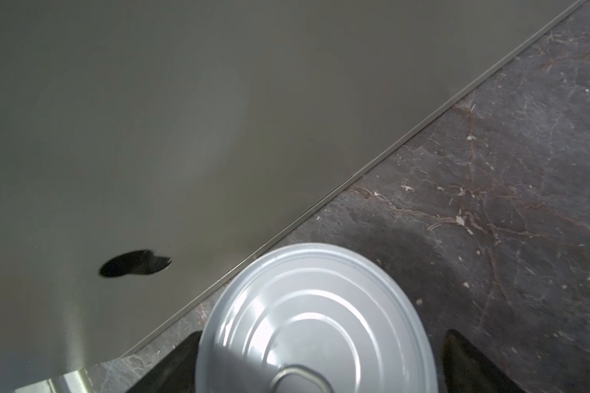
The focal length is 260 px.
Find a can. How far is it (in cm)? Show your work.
Location: (315, 360)
Edge pixels: (200, 342), (429, 342)
Size in pixels = 429 - 200 = 229 px
Actual size ≈ 7.1 cm
Depth = focal length · actual size / size in pixels = 260 · 7.1 / 229 = 8.1 cm
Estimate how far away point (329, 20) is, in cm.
6.6
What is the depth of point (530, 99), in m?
0.15
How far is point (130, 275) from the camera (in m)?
0.09
